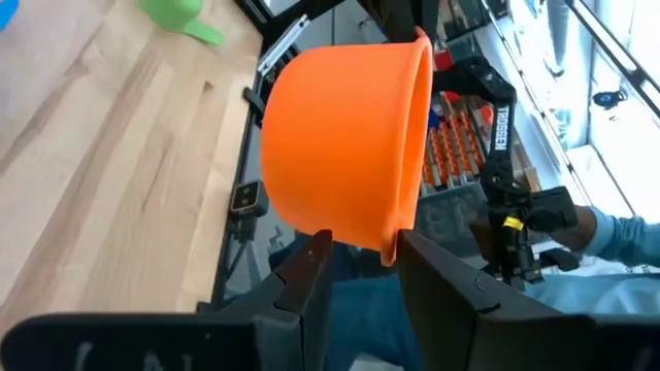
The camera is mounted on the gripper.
Question: How much left-right adjustment before the fingers are lined up with the orange cup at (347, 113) in cm?
Answer: The lateral move that lines the hand up with the orange cup is 0.6 centimeters left.

Question: According to the camera on the gripper, do we move up or down to point at the orange cup?
Answer: For pointing at the orange cup, the required shift in the wrist image is up.

Question: Please report the distance between the lens and the orange cup. (Unit: cm)
Answer: In camera coordinates, the orange cup has a depth of 9.8 centimeters.

